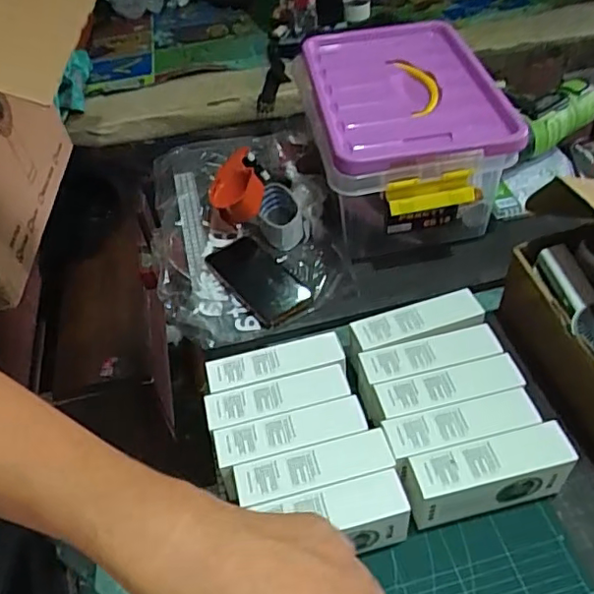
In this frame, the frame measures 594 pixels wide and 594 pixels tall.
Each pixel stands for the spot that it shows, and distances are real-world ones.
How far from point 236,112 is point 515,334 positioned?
3.459 feet

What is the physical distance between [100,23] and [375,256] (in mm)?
1472

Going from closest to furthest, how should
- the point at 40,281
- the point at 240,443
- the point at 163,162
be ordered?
1. the point at 240,443
2. the point at 163,162
3. the point at 40,281

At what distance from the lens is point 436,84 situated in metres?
0.79

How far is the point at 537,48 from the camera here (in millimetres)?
1570

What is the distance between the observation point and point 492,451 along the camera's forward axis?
51.8 cm

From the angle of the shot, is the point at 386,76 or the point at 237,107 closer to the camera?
the point at 386,76

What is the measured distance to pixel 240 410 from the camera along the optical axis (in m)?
0.57

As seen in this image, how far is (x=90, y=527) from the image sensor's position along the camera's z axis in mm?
252

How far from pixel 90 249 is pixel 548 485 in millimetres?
1284

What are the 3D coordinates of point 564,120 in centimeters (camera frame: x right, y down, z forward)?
(40.6, -26.9, 87.8)

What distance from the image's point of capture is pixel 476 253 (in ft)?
2.60

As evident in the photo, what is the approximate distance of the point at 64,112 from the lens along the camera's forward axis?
1.51 meters

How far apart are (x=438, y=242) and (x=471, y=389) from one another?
1.002 ft

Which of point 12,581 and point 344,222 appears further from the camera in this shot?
point 12,581

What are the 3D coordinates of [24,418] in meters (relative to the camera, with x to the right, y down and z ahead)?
(-0.144, 0.064, 0.305)

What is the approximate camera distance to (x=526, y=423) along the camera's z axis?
0.54m

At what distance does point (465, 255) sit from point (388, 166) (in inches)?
7.38

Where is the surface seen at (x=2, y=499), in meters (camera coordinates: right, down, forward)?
(-0.144, 0.099, 0.281)

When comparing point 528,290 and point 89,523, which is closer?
point 89,523

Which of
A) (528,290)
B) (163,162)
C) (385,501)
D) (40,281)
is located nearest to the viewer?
(385,501)

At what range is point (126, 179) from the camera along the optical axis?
157.1cm

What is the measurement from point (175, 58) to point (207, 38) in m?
0.16
